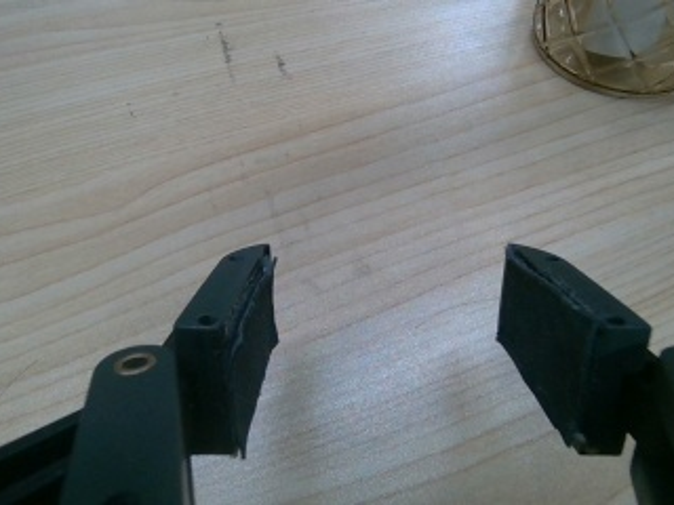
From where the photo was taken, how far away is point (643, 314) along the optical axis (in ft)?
0.43

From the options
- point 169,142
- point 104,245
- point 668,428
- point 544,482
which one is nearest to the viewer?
point 668,428

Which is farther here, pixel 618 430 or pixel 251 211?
pixel 251 211

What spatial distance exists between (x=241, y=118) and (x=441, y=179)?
81mm

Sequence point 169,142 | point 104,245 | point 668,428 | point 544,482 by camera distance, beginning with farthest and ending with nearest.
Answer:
point 169,142, point 104,245, point 544,482, point 668,428

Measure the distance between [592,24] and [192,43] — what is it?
0.16 meters

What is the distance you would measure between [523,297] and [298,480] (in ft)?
0.24

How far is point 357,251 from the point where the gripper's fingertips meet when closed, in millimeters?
36

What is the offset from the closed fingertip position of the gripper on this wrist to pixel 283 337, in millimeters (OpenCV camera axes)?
(-26, 23, 23)

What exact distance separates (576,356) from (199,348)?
0.197 feet

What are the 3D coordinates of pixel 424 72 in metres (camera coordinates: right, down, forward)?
(0.036, -0.074, 0.186)

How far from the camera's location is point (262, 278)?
0.09m

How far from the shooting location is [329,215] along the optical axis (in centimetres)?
15.5

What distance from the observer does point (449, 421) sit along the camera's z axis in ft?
0.40

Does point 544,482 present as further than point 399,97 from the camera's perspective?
No

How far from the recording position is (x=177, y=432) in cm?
5.5

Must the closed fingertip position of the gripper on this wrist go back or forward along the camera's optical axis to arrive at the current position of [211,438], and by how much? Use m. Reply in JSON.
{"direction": "back", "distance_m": 0.038}

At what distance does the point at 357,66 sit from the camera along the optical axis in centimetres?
19.0

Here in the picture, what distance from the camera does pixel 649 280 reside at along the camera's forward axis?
0.14 meters

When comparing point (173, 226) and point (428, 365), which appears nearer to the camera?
point (428, 365)

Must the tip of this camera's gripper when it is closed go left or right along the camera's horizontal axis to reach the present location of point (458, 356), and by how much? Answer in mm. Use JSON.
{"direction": "right", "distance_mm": 24}

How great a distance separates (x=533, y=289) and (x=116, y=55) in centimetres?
19.9

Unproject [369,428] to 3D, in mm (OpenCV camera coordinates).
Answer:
(9, 47, 121)

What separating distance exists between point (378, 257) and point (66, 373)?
0.10 m

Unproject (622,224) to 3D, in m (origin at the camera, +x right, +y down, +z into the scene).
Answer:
(0.093, -0.009, 0.148)

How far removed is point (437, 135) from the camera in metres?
0.17

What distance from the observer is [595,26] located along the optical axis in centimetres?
16.2
